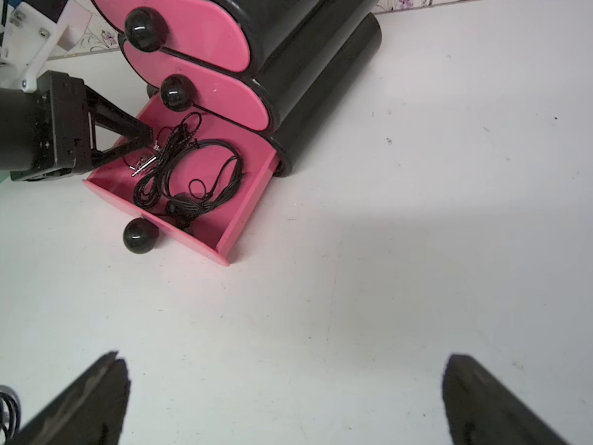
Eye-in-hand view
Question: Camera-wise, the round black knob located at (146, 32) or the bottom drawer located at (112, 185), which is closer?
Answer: the round black knob

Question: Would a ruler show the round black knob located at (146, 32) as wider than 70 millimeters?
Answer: nope

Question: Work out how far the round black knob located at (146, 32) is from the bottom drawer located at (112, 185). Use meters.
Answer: 0.174 meters

